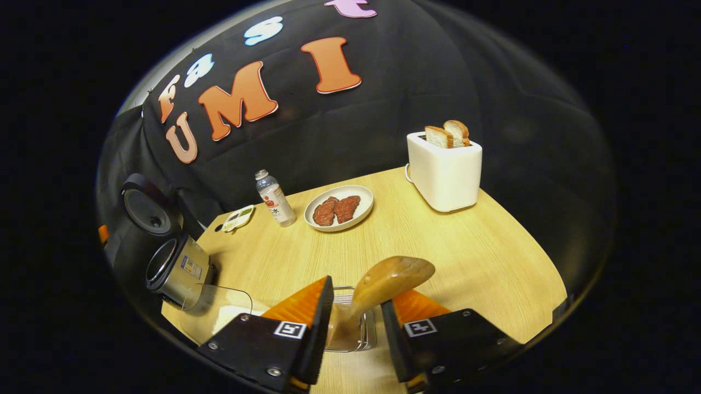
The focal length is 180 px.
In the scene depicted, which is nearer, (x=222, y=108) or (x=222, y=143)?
(x=222, y=108)

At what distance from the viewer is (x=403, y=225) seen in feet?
1.223

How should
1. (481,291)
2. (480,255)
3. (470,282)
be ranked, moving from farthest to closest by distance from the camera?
(480,255) → (470,282) → (481,291)

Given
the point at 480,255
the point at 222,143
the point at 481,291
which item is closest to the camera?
the point at 481,291

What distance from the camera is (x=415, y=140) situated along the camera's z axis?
0.380 metres

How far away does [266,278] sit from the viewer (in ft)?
1.078

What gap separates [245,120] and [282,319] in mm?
741

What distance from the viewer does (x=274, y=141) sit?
0.600 meters

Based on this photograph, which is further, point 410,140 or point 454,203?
point 410,140

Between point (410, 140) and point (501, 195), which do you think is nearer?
point (410, 140)

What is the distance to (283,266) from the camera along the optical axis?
0.356m

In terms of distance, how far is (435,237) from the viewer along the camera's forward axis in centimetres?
31.2

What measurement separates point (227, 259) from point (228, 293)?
0.165 meters

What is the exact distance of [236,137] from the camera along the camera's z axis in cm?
57.2

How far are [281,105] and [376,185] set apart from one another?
1.567 feet

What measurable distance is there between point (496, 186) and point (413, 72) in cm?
67.7

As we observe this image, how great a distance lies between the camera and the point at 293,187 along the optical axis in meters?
0.723

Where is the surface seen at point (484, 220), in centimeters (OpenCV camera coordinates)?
(28.6, 5.1, 29.8)

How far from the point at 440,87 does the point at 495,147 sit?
38.1 cm

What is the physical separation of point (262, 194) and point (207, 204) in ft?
2.274

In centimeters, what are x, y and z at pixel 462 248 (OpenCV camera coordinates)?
(20.2, 10.1, 26.6)

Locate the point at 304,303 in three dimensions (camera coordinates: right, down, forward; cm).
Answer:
(-3.2, 7.9, 9.5)

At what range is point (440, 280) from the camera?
22.7 cm
